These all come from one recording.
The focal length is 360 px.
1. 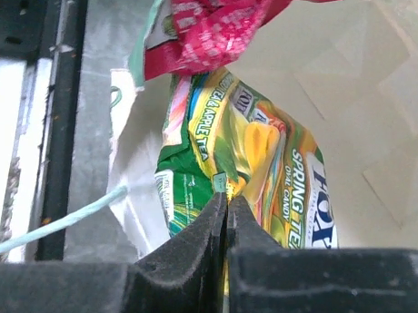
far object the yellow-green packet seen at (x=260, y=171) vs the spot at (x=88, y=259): the spot at (x=88, y=259)
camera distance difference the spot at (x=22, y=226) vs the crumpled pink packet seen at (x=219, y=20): 10 cm
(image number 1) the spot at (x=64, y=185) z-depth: 28 cm
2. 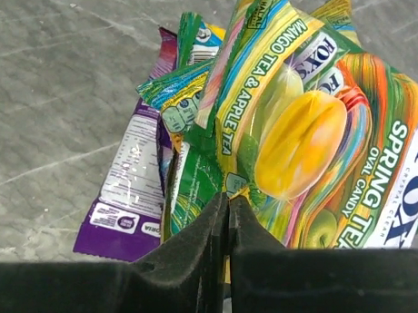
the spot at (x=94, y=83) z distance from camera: 25 cm
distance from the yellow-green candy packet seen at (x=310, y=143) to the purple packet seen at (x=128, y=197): 14 cm
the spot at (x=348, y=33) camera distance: 18 cm
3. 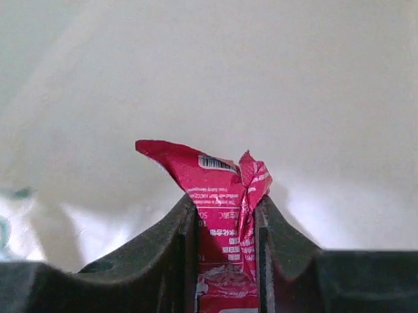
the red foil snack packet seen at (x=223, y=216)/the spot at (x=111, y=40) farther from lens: the spot at (x=111, y=40)
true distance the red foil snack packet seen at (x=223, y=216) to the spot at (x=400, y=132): 15 cm
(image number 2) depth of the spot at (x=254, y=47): 15 cm
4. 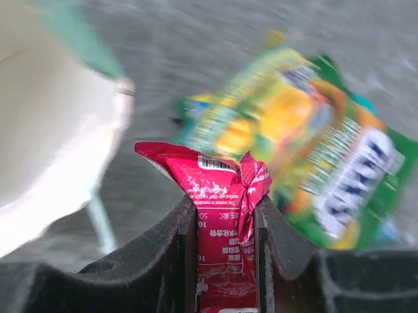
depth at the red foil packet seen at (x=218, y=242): 13 cm
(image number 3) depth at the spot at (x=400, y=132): 21 cm
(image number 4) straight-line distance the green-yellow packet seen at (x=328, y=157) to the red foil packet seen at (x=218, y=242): 16 cm
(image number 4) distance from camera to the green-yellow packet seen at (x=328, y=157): 26 cm
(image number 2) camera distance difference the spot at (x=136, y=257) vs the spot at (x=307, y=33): 10 cm
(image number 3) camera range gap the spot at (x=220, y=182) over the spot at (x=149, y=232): 3 cm
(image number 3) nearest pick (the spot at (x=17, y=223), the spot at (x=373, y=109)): the spot at (x=17, y=223)
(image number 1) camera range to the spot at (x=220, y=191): 16 cm
